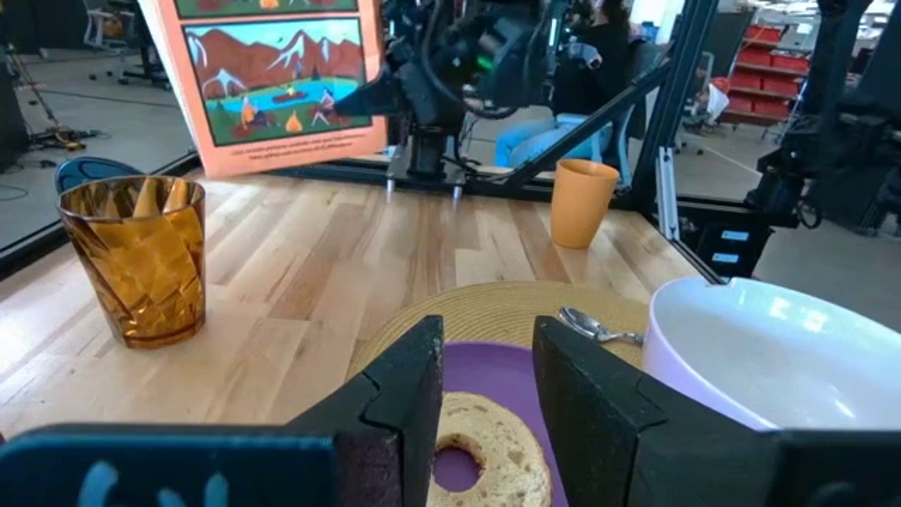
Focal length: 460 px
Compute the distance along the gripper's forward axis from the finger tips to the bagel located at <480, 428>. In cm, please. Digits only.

12.9

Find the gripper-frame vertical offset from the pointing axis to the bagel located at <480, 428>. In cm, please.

13.8 down

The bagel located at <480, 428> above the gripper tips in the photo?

no

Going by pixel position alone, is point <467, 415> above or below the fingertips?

below

